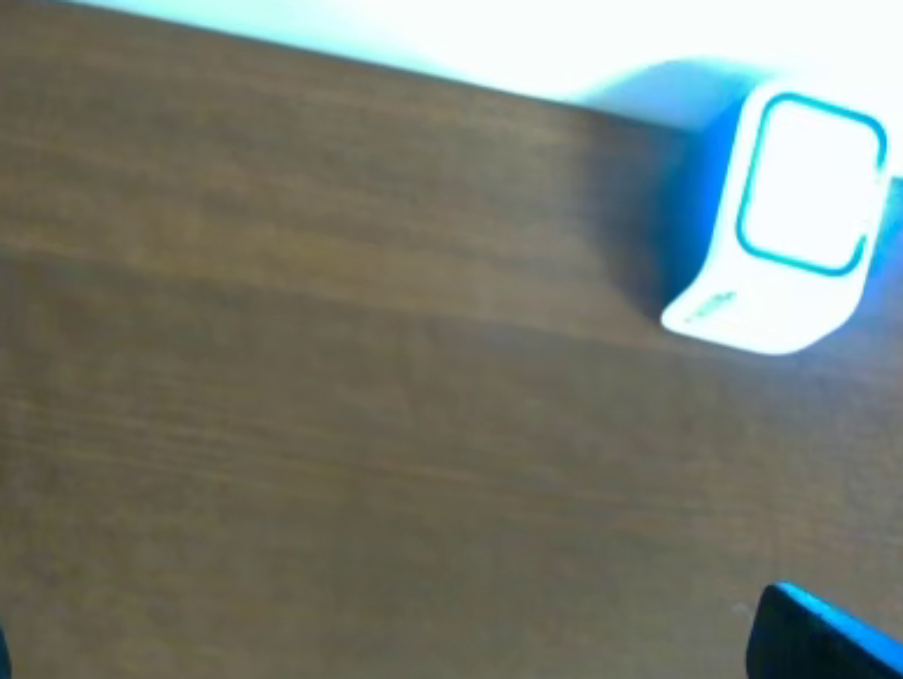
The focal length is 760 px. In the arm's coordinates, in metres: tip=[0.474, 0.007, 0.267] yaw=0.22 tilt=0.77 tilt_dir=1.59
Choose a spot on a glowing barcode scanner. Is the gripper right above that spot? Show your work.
Glowing barcode scanner: at (794, 160)
Spot straight below the gripper: (269, 608)
Offset right in the image ≈ 0.249 m
Offset up in the image ≈ 0.218 m
Image right, in the arm's axes = (cos(yaw), sin(yaw)) = (cos(0.22), sin(0.22)) = (0.976, 0.218)
Image up, in the arm's axes = (-sin(yaw), cos(yaw)) = (-0.218, 0.976)
Move = offset right × image right + offset up × image up = 0.249 × (0.976, 0.218) + 0.218 × (-0.218, 0.976) = (0.196, 0.267) m
Goal = tip + move = (0.474, 0.007) + (0.196, 0.267) = (0.670, 0.274) m
Length of the move = √(0.196² + 0.267²) = 0.331 m
Lined up (within 0.02 m)? 0.331 ≥ 0.02, so no
